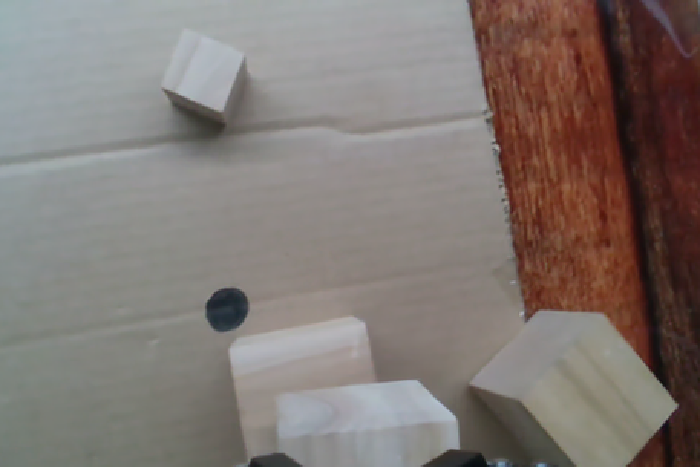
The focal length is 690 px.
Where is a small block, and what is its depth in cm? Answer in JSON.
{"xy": [206, 77], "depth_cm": 32.3}
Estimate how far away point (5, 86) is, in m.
0.34
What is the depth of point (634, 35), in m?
0.39
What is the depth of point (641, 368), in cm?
32.6
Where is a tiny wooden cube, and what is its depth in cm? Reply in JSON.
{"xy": [579, 400], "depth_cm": 31.7}
